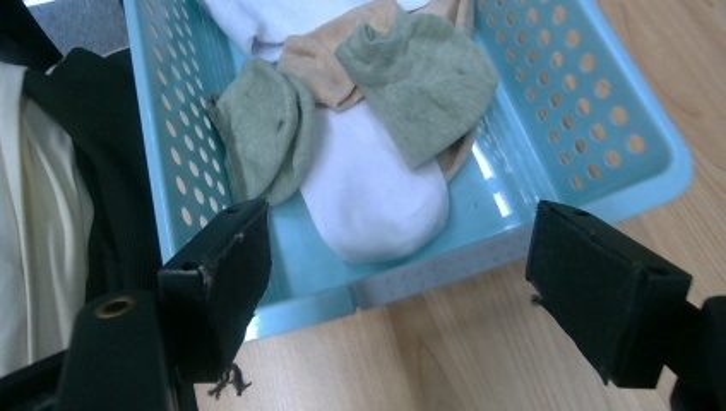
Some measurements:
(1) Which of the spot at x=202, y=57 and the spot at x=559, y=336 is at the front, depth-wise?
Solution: The spot at x=559, y=336
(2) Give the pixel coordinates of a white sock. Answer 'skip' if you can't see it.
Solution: x=372, y=194
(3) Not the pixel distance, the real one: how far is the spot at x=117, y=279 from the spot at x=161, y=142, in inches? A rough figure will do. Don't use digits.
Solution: Five inches
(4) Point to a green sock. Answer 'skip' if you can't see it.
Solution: x=423, y=77
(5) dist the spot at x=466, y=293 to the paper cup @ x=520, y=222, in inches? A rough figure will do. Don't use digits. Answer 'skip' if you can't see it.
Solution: skip
